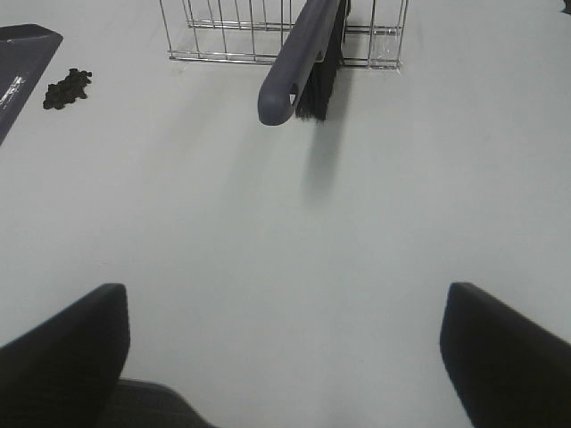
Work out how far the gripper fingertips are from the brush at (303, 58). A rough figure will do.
approx. 11 in

